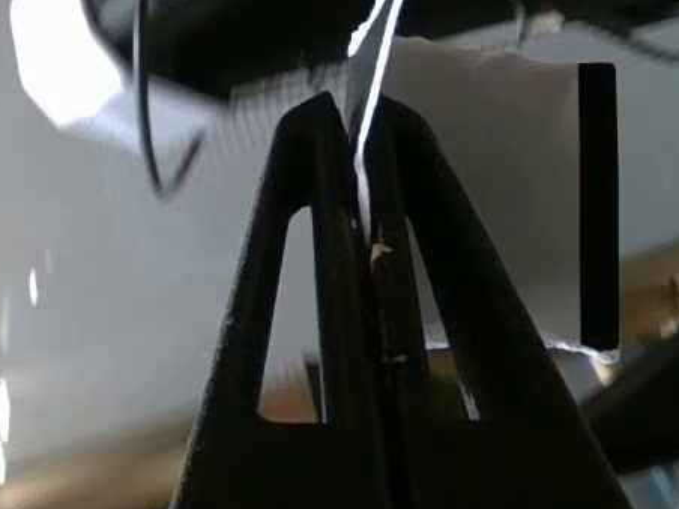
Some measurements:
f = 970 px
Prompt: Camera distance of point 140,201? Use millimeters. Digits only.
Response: 965

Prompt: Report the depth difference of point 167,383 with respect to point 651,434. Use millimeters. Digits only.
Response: 834

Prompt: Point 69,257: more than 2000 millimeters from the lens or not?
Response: no

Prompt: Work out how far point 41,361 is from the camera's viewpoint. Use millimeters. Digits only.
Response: 1066

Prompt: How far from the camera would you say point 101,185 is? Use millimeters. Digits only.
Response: 948

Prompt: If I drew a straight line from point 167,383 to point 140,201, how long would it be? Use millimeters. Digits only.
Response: 254

